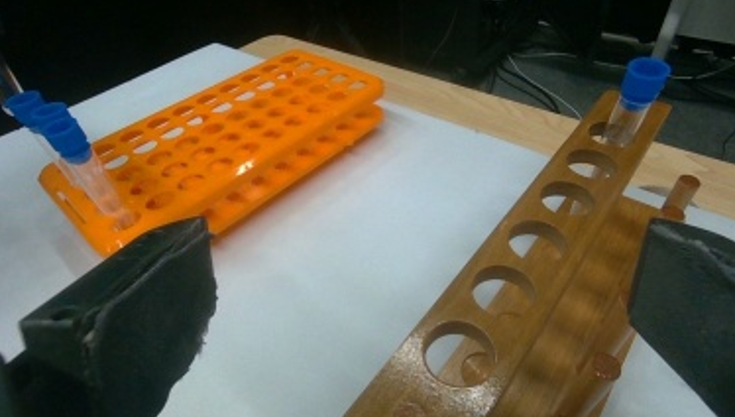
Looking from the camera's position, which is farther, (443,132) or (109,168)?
(443,132)

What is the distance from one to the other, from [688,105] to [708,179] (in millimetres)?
1461

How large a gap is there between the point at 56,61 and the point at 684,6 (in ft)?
5.526

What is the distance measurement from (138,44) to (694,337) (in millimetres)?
1289

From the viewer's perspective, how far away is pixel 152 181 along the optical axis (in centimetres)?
28.5

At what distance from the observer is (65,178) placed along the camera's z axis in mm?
292

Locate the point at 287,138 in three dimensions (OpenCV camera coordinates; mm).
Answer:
(-57, -50, 307)

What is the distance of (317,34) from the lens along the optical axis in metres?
1.565

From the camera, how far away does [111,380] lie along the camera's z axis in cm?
5.8

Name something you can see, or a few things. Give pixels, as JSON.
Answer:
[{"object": "wooden rack", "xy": [541, 260]}]

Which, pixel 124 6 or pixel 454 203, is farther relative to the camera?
pixel 124 6

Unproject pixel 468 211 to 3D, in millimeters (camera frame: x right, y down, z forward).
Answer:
(72, 2, 304)

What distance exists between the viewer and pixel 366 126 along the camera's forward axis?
1.190ft

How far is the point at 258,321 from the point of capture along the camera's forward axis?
0.837 ft

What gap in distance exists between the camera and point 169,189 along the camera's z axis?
276mm

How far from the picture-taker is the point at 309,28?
1.569 m

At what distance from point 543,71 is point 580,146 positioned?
172.9 centimetres

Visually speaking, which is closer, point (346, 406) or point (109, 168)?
point (346, 406)
